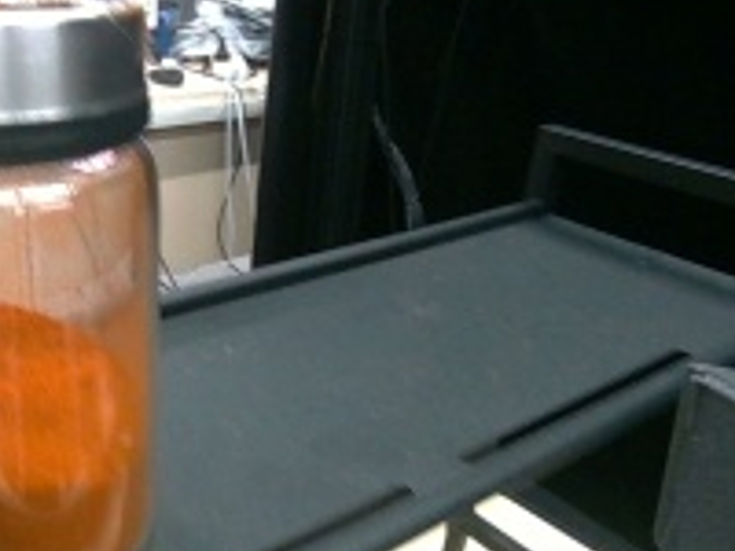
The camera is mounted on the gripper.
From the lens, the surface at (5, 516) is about 17.0 cm away.
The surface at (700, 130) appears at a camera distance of 91.7 cm.
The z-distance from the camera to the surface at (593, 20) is 95.6 cm.
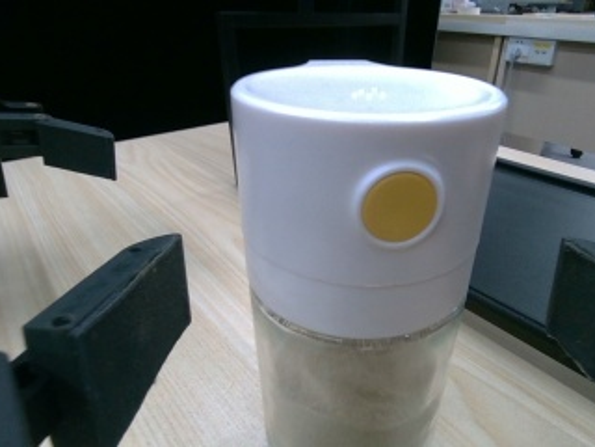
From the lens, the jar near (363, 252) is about 8.3 cm away.
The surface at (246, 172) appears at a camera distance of 9.1 cm.
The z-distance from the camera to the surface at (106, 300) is 6.8 cm.
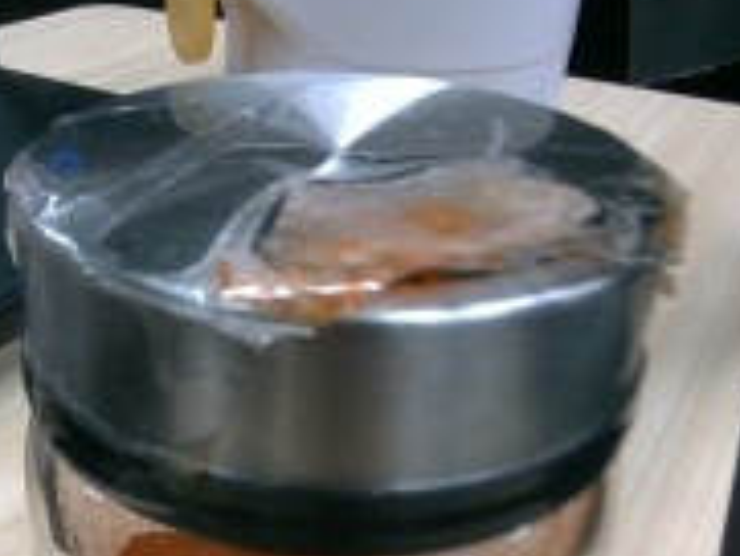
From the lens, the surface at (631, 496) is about 24.2 cm away.
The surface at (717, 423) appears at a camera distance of 27.7 cm.
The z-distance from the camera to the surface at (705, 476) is 25.2 cm.
